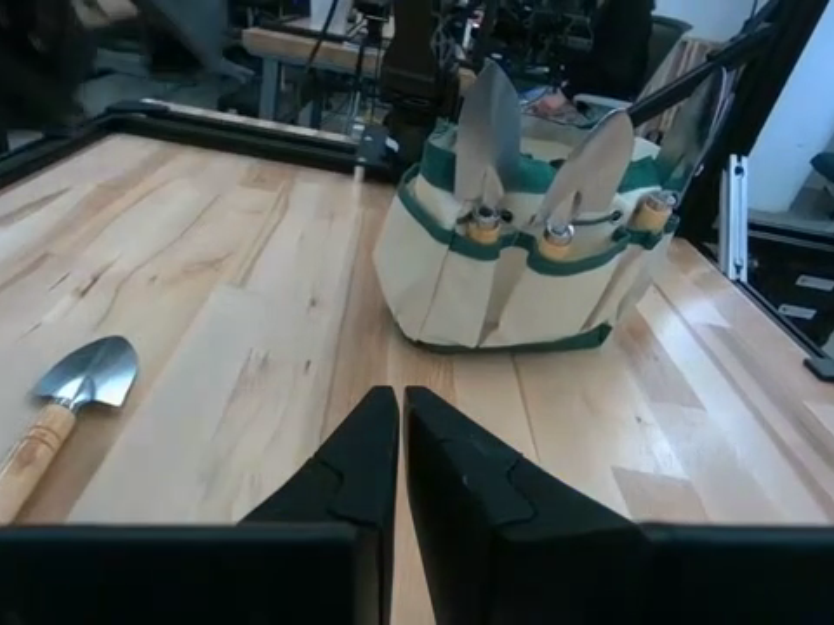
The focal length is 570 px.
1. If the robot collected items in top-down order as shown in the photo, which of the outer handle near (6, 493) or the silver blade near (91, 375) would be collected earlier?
the silver blade
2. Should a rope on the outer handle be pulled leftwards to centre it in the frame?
no
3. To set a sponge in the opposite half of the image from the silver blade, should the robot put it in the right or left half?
right
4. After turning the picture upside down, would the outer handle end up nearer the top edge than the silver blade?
yes
